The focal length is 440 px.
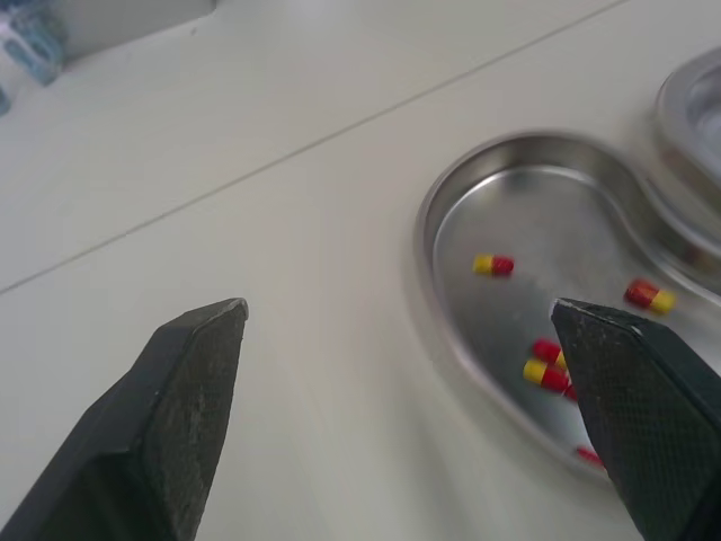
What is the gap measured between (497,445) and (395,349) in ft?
0.196

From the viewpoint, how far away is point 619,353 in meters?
0.077

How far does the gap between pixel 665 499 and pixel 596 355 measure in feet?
0.086

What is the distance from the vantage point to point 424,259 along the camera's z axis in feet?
0.705

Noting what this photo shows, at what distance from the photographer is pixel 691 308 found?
18.7 centimetres

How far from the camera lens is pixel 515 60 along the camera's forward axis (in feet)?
0.960

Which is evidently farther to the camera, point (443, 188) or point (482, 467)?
point (443, 188)

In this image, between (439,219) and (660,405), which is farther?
(439,219)

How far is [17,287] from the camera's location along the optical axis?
0.975 ft

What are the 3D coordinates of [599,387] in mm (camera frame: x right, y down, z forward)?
(43, 22, 83)

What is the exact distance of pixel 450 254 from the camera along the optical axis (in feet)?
0.745

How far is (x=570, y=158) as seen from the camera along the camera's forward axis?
0.227 meters

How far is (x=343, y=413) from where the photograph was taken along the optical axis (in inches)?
7.79

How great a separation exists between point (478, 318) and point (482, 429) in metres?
0.052

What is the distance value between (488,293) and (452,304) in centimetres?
1.9

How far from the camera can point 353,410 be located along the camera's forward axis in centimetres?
19.7

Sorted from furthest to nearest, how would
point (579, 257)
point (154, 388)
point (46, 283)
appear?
1. point (46, 283)
2. point (579, 257)
3. point (154, 388)

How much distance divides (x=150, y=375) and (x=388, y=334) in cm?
15.6

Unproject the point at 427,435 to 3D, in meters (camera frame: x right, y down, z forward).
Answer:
(0.025, 0.068, 0.185)

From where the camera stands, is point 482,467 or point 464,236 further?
point 464,236

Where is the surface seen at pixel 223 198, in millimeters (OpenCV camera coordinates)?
(-96, -49, 292)

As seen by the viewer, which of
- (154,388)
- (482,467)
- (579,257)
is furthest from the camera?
(579,257)

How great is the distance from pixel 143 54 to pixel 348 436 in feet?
1.396
